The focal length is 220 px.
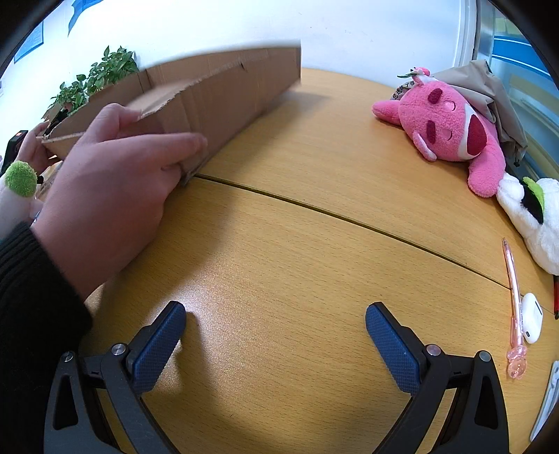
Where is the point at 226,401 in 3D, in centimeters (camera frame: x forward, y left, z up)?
(8.4, 2.5, -8.1)

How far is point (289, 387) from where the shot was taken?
0.292 ft

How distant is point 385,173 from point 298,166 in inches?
3.56

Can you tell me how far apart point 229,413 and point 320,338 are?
2.50 inches

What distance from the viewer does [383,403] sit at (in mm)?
79

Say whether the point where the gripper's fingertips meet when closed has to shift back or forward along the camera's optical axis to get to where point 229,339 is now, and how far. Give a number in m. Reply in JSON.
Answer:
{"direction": "back", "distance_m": 0.025}

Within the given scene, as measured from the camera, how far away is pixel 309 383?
90 mm

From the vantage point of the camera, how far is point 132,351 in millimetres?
61

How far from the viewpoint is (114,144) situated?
7.8cm

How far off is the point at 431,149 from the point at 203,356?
1.048 feet

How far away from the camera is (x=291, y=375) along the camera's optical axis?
0.305 ft

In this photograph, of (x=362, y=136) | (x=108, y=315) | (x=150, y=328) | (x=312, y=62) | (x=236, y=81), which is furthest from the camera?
(x=312, y=62)

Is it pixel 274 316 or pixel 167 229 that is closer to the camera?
pixel 274 316

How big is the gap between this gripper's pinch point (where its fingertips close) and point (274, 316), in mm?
18

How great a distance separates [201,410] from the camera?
0.08m

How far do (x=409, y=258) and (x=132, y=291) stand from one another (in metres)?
0.20

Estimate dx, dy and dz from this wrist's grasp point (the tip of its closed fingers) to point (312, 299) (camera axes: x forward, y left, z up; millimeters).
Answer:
(-11, -19, 3)

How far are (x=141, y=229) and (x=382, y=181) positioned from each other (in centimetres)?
20.5

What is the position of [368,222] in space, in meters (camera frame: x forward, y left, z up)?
(0.152, -0.069, 0.014)

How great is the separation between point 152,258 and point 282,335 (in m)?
0.10

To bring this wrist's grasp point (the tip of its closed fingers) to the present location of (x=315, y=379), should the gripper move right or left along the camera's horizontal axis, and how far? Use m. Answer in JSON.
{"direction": "right", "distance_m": 0.019}

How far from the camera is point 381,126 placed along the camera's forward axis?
0.27 m

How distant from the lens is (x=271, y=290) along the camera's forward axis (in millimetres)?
122

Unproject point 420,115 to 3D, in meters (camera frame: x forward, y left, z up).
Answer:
(0.190, -0.181, 0.158)

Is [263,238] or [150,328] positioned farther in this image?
[263,238]

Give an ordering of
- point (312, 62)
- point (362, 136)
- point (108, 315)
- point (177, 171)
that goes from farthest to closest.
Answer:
point (312, 62) > point (362, 136) > point (177, 171) > point (108, 315)

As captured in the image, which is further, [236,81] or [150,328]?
[236,81]
